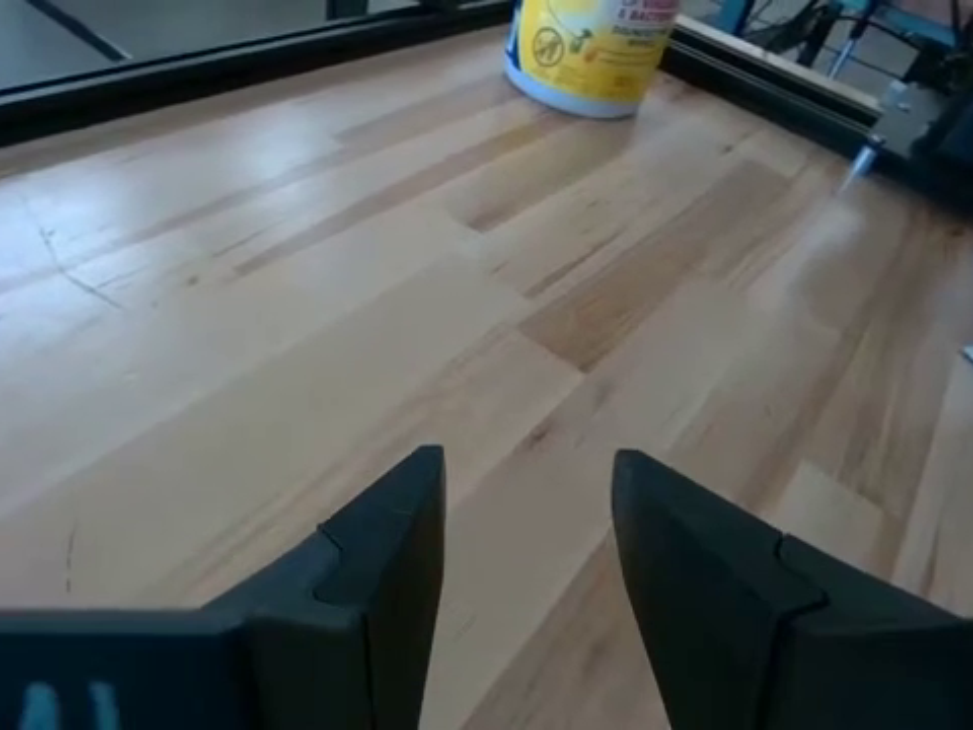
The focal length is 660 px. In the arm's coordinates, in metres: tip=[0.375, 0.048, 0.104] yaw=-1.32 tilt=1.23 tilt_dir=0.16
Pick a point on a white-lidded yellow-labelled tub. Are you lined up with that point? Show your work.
White-lidded yellow-labelled tub: at (586, 43)
Spot straight below the gripper: (428, 715)
Error right in the picture ≈ 0.062 m
Error up in the picture ≈ 0.388 m
Picture right, in the arm's axes = (cos(yaw), sin(yaw)) = (cos(-1.32), sin(-1.32)) = (0.248, -0.969)
Picture up, in the arm's axes = (-sin(yaw), cos(yaw)) = (0.969, 0.248)
Move = error right × picture right + error up × picture up = 0.062 × (0.248, -0.969) + 0.388 × (0.969, 0.248) = (0.391, 0.036) m
Goal = tip + move = (0.375, 0.048) + (0.391, 0.036) = (0.766, 0.084) m
Length of the move = √(0.391² + 0.036²) = 0.393 m
Lined up (within 0.02 m)? 0.393 ≥ 0.02, so no
